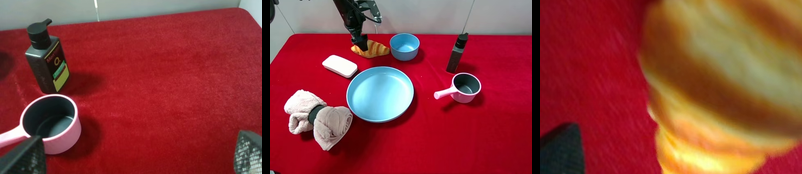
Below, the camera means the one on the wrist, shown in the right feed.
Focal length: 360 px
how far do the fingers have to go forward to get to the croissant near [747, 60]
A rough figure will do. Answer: 1 centimeter.
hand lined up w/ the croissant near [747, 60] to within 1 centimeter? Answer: Nope.
